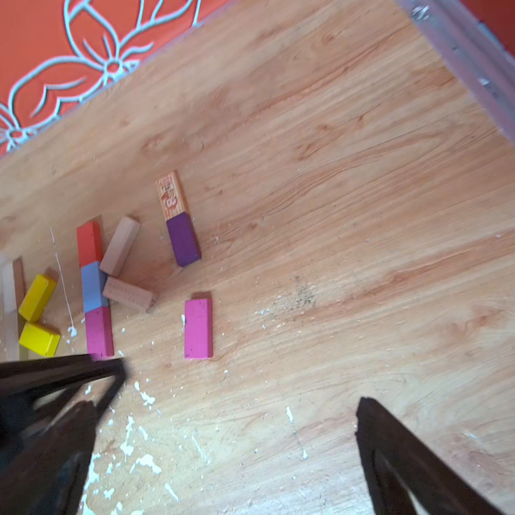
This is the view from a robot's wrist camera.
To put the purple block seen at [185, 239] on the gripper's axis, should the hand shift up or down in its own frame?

down

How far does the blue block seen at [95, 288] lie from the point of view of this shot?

390 millimetres

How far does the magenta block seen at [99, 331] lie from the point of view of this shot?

370 millimetres

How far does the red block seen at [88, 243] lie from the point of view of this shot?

415 millimetres

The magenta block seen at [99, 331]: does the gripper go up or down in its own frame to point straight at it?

down

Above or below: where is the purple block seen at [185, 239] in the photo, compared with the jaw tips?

above

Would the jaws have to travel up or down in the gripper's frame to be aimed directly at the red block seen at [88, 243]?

down

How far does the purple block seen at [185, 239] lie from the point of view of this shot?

363 millimetres

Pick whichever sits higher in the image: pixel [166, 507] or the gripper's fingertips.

the gripper's fingertips

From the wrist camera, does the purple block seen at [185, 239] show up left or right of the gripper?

left

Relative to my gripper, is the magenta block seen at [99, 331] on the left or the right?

left

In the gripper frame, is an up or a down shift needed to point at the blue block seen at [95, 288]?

down

